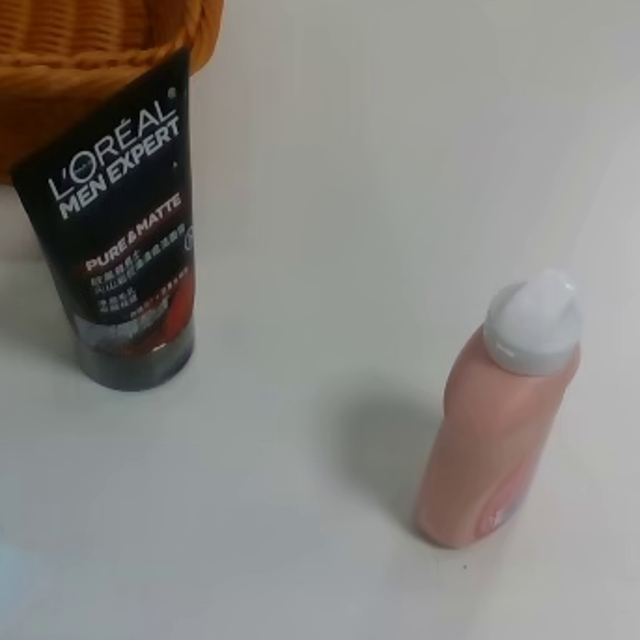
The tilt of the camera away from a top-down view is 39°.
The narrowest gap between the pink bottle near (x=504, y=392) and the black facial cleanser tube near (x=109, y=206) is 0.107m.
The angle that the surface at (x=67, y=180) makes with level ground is 74°.
